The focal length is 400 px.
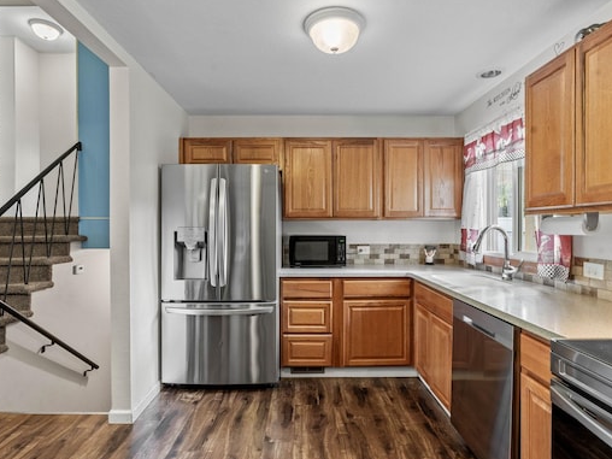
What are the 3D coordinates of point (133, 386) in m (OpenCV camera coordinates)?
(-1.17, 1.06, 2.69)

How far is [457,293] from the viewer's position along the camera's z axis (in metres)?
2.32

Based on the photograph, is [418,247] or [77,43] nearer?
[77,43]

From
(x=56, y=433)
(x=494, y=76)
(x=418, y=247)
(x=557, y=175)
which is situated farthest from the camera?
(x=418, y=247)

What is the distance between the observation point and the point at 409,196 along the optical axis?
12.3ft

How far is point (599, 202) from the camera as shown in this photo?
5.45 ft

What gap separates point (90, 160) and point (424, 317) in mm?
2915

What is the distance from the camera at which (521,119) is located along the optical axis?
2.71 m

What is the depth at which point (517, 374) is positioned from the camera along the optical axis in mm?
1693

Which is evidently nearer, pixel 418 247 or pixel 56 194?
pixel 56 194

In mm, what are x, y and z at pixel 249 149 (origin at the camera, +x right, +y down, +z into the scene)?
(-528, -750, 3766)

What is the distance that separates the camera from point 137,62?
278cm

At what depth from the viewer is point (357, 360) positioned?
3.38 meters

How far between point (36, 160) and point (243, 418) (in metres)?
2.99

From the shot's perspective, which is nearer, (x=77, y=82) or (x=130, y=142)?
(x=130, y=142)

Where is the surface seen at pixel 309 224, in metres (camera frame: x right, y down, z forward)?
(0.03, -0.05, 4.06)

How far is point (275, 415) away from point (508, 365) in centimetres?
165

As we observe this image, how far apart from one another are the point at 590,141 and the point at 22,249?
3.69 meters

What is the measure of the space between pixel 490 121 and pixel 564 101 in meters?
1.42

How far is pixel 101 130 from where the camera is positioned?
3.21 meters

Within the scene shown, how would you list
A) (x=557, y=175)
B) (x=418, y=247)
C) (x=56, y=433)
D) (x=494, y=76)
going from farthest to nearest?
(x=418, y=247) → (x=494, y=76) → (x=56, y=433) → (x=557, y=175)

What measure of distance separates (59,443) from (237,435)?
3.45ft

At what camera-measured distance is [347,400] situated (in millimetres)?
2972
